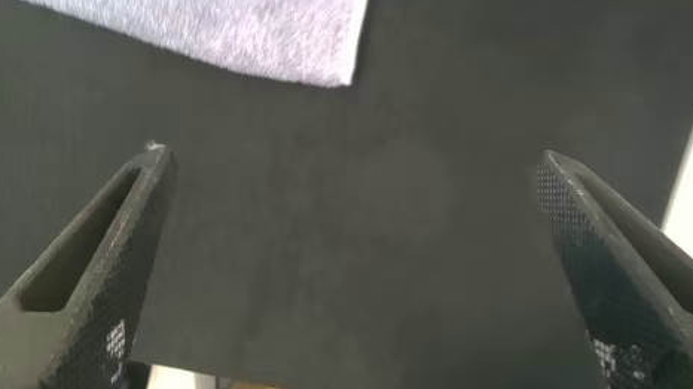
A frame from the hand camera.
Does the spot at pixel (559, 187) appear closer to the camera than the spot at pixel (443, 86) in this picture? Answer yes or no.
Answer: yes
Which is at less depth: the spot at pixel (79, 66) or the spot at pixel (82, 334)? Answer in a sentence.
Answer: Depth-wise, of the spot at pixel (79, 66) and the spot at pixel (82, 334), the nearer is the spot at pixel (82, 334).
what depth is the spot at pixel (437, 168) at
(in cm) Answer in a sentence.
Answer: Along the camera's viewing axis, the spot at pixel (437, 168) is 30.7 cm out.
Camera-to-spot at pixel (204, 322) range? (in cm) Answer in a sentence.
Answer: In this image, the depth of the spot at pixel (204, 322) is roughly 31.0 cm.
So how far away from us is the spot at pixel (329, 37) in this picture? (in cm) Answer in a sentence.
Answer: The spot at pixel (329, 37) sits 28.8 cm from the camera.
Tell me the distance between the spot at pixel (204, 322) and the spot at pixel (443, 86). (in cm) Answer in a sentence.
Answer: The 3D distance between the spot at pixel (204, 322) and the spot at pixel (443, 86) comes to 21.4 cm.
